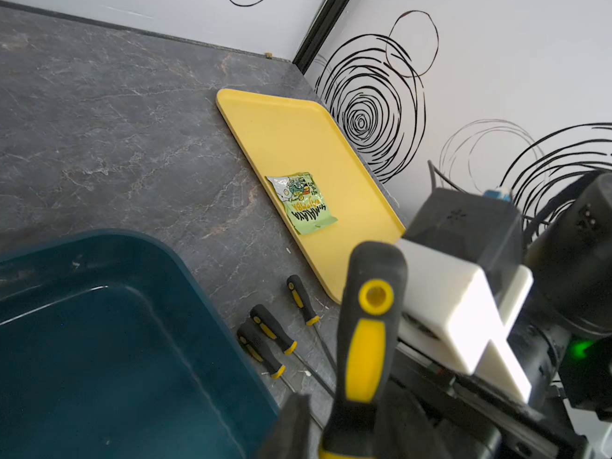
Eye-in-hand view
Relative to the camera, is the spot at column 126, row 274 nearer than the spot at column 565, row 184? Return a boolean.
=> True
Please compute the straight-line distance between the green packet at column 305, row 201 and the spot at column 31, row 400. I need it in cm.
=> 35.1cm
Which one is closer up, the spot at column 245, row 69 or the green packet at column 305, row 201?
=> The green packet at column 305, row 201
